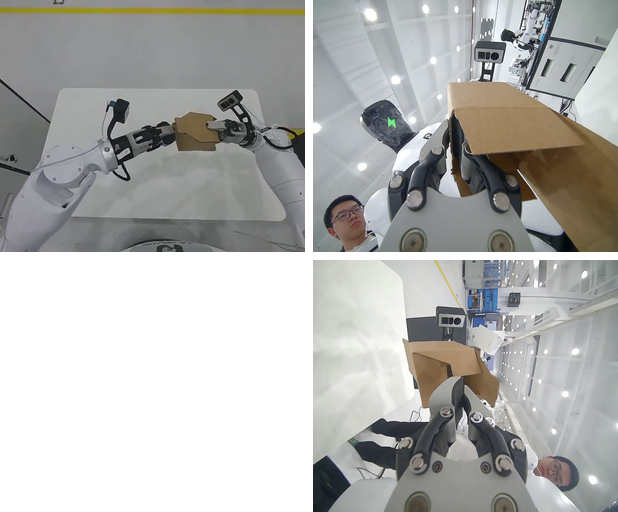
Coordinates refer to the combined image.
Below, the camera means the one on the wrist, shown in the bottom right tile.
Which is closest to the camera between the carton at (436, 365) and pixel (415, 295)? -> carton at (436, 365)
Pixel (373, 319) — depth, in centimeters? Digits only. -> 38.7
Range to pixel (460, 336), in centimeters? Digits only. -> 104.6
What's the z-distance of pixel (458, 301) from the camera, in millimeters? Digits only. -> 4051
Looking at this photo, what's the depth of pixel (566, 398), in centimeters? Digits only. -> 378.0
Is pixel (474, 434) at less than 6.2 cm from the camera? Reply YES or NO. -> NO
